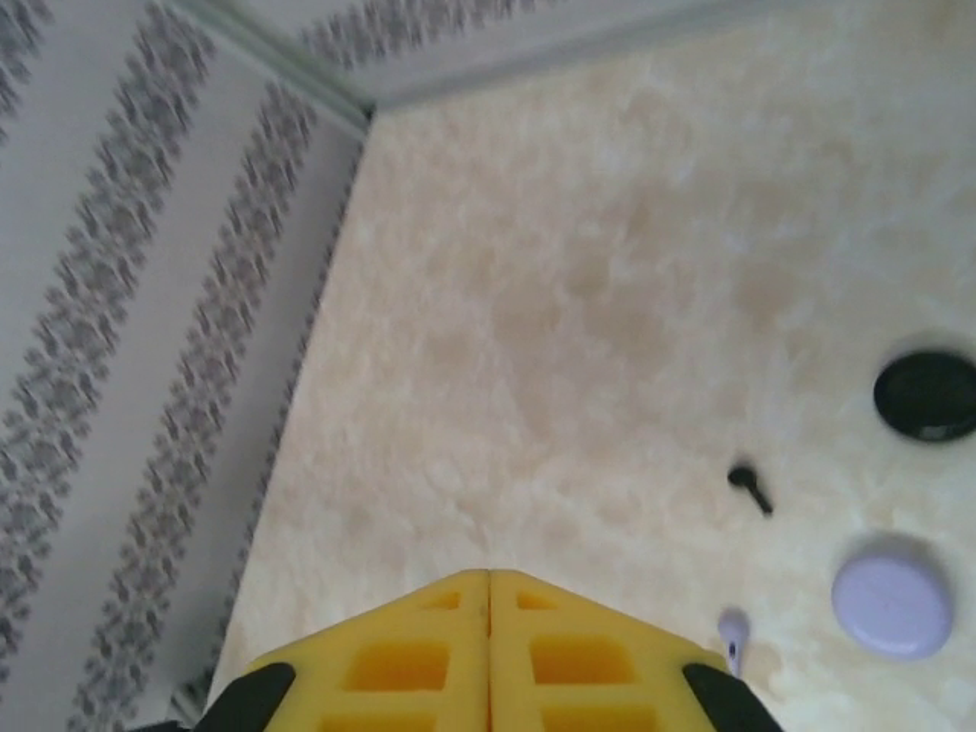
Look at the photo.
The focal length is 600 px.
If the black disc is the target, which direction of camera turn would correct the aim, left or right?
Answer: right
If the gripper must move toward the black disc, should it shift left or right in this view?
Answer: right
